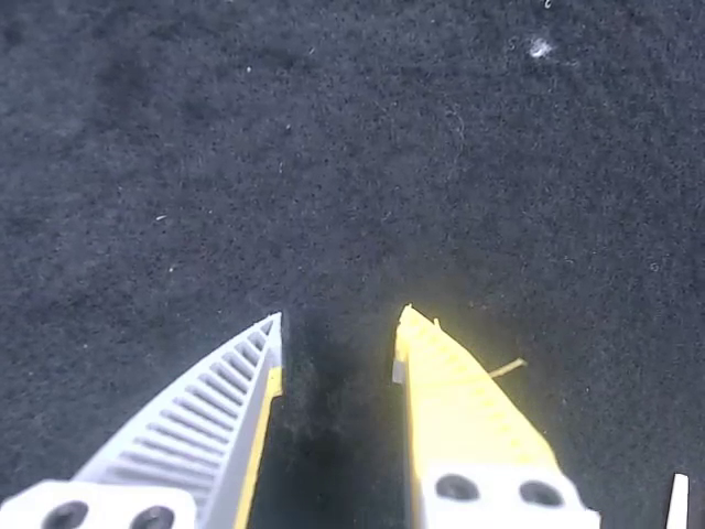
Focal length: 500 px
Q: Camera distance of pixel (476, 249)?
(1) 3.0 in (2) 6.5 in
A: (2) 6.5 in
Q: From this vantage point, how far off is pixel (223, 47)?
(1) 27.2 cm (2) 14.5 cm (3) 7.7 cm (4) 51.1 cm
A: (2) 14.5 cm
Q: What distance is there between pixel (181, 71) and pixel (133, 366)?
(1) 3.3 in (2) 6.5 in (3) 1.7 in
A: (1) 3.3 in
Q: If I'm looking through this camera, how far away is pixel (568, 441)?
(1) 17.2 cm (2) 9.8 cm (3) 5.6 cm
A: (1) 17.2 cm
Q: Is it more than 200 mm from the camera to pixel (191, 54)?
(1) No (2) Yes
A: (1) No
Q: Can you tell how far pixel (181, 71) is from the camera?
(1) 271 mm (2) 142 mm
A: (2) 142 mm
